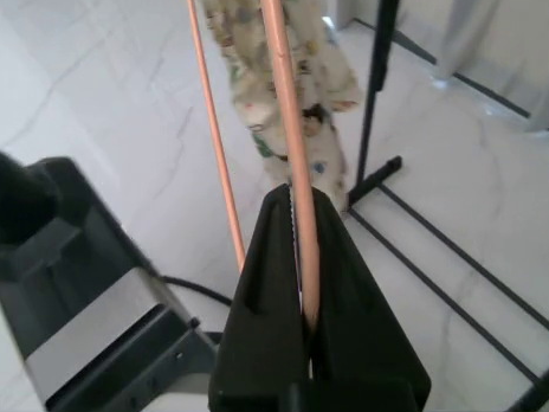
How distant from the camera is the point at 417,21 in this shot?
1578mm

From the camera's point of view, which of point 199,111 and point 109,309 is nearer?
point 109,309

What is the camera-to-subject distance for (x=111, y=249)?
1.329 feet

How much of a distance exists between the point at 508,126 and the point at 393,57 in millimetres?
539

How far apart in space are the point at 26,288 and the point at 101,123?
4.523 feet

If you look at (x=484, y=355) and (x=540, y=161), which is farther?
(x=540, y=161)

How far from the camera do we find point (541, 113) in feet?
4.316

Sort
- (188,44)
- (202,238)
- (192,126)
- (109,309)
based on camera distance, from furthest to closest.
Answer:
(188,44)
(192,126)
(202,238)
(109,309)

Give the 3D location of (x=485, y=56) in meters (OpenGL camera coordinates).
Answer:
(0.779, 0.553, -1.434)

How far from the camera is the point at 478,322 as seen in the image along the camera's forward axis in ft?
3.507

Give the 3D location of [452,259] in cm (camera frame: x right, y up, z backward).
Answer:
(53.4, -16.3, -117.0)

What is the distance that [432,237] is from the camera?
47.76 inches

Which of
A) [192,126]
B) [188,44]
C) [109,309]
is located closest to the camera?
[109,309]

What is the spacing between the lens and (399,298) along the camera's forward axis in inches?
44.13

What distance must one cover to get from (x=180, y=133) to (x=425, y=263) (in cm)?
102.4

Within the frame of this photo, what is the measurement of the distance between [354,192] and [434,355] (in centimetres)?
53.0

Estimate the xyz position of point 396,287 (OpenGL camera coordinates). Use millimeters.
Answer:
(359, -239, -1141)

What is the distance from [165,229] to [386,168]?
0.780m

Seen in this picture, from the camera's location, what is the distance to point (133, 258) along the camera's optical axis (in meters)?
0.400

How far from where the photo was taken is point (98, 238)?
41.3cm

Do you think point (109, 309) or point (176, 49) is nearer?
point (109, 309)

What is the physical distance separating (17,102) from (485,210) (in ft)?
6.534

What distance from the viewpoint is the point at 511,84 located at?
4.613 ft
